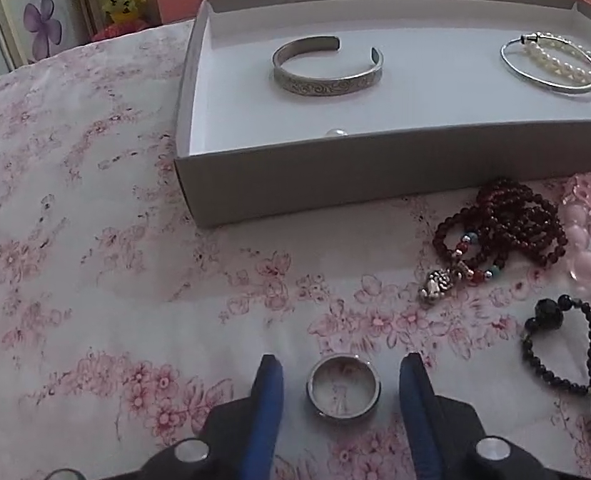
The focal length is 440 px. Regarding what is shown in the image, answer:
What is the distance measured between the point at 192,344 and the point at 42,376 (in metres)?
0.059

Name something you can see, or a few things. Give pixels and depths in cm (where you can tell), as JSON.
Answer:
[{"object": "grey tray", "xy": [457, 159], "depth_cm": 15.9}, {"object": "silver ring", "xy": [343, 396]}, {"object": "loose pearl", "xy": [336, 132]}, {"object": "white pearl bracelet", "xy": [557, 68]}, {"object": "silver cuff", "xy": [328, 70]}, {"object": "dark red bead bracelet", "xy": [500, 231]}]

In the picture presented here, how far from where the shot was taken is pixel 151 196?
188 mm

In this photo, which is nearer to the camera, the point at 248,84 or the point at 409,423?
the point at 409,423

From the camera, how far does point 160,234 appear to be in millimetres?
172

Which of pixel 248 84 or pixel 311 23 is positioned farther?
pixel 311 23

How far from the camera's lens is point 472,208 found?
15.7 cm

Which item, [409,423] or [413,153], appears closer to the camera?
[409,423]

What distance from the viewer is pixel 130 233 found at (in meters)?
0.174

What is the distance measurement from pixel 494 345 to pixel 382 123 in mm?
124

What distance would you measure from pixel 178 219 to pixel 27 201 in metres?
0.096

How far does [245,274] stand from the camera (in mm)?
155

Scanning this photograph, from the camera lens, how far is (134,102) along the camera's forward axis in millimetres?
251

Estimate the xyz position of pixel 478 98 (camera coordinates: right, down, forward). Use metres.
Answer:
(0.100, -0.080, 0.222)

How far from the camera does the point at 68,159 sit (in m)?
0.218

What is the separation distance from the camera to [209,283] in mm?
154

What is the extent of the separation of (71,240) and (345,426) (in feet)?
0.453

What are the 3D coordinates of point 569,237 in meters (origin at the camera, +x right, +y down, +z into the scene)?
(0.103, -0.002, 0.143)
